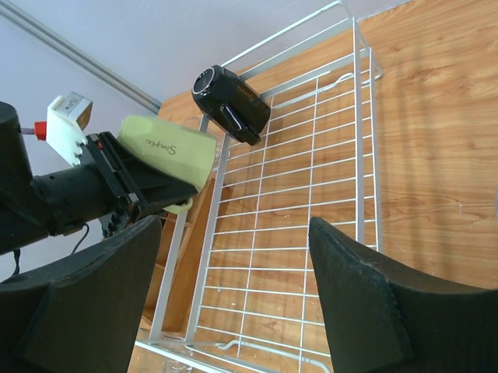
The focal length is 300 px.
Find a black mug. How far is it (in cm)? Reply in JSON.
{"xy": [222, 96], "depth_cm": 43.2}
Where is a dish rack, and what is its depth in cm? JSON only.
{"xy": [257, 318], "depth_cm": 40.8}
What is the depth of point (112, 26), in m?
0.684
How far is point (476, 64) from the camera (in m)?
0.349
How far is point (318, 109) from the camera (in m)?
0.490
